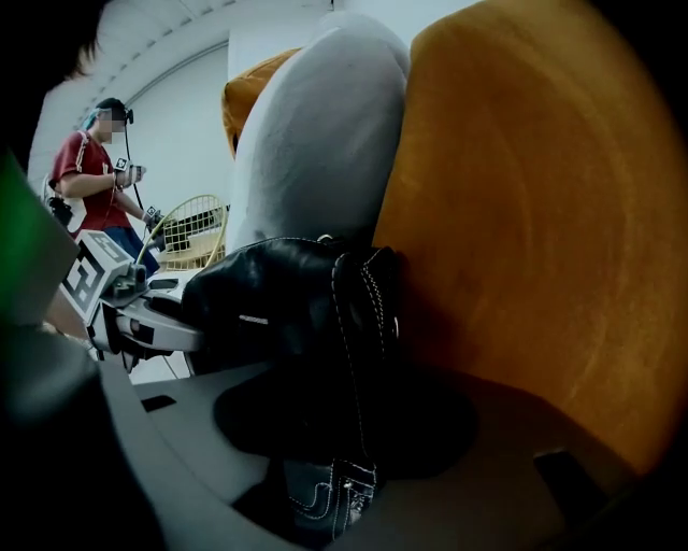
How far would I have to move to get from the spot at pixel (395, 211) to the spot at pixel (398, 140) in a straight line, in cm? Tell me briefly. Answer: ~9.0cm
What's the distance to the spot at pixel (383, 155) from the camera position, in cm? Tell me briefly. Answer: 14.8cm.
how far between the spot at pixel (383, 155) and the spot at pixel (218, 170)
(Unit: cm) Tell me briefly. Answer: About 193.7cm.
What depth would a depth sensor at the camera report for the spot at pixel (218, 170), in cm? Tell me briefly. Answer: Around 121.3cm.
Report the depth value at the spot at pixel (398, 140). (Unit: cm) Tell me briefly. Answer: It's about 14.3cm away.
